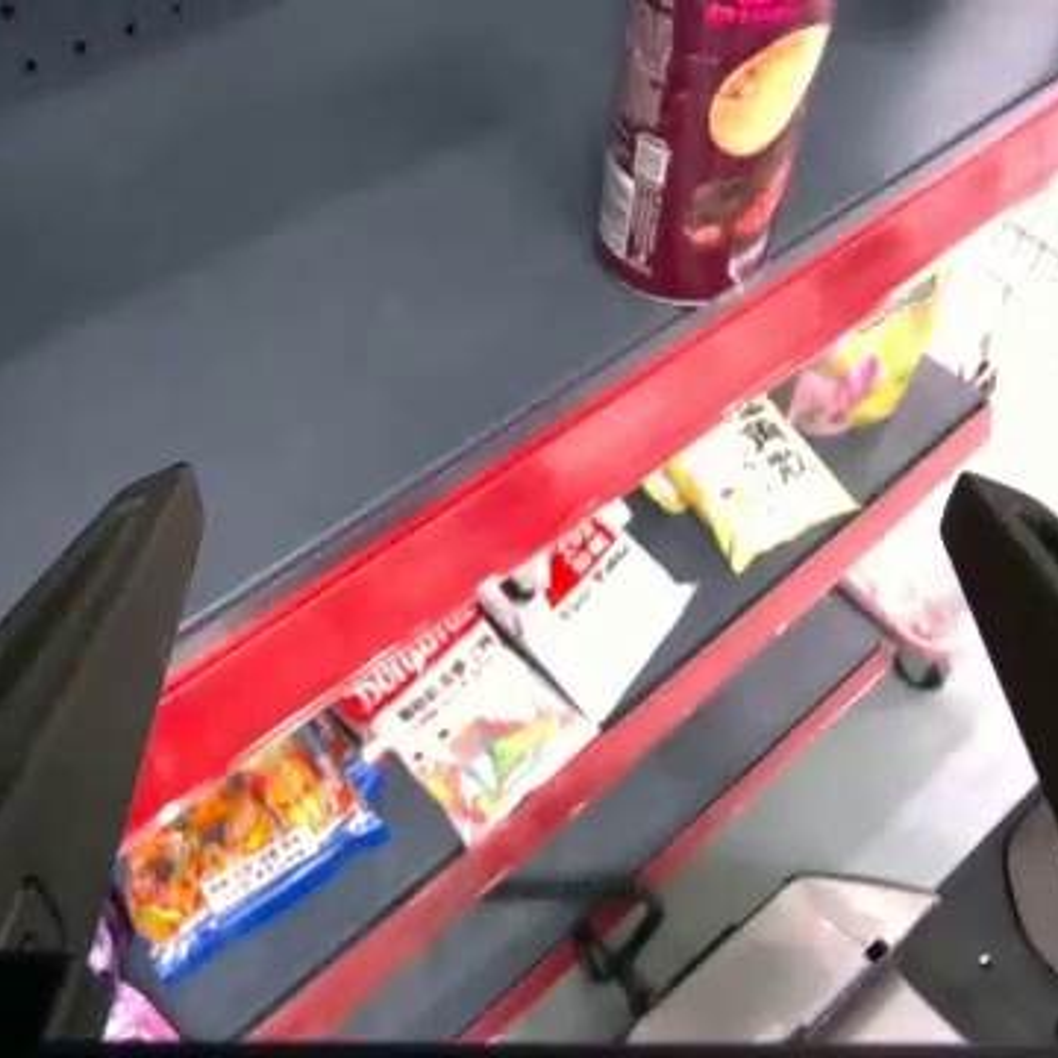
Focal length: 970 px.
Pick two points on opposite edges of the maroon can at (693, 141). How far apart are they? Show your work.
Physical size ≈ 5.9 cm
Endpoints: (616, 129), (790, 158)
Size in pixels = √((790 − 616)² + (158 − 129)²) = 176 px
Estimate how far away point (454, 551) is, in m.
0.316
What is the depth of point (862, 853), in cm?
119.0
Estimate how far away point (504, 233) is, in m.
0.385
